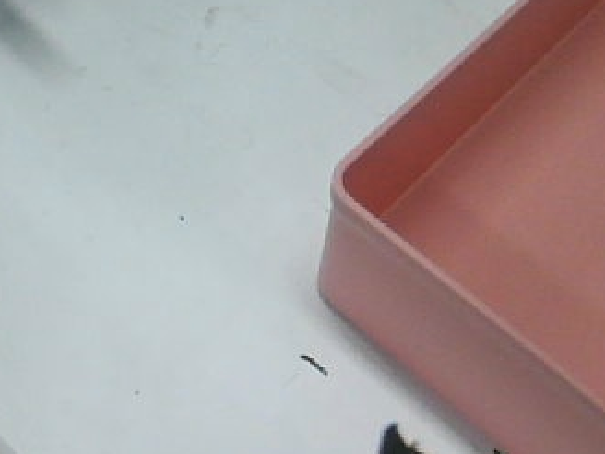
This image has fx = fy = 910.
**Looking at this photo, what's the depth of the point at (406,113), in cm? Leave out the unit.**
39.3

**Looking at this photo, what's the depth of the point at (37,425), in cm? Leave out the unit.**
40.2

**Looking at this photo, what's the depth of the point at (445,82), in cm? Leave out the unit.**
40.8

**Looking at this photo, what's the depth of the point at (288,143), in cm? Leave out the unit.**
49.9

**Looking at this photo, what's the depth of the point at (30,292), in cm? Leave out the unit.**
43.1

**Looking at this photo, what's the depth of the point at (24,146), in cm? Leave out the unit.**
46.9

